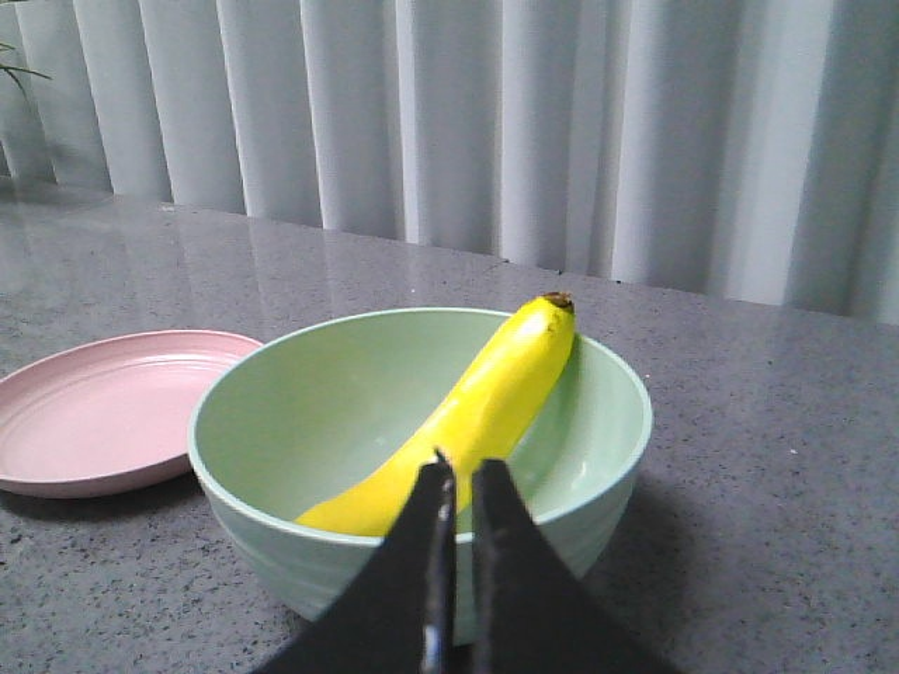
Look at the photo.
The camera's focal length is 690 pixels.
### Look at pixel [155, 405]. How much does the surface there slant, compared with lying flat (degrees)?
2

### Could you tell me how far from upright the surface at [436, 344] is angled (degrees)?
22

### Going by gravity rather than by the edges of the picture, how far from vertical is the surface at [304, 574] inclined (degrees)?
10

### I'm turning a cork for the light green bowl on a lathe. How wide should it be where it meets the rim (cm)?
18.2

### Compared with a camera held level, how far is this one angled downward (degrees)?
24

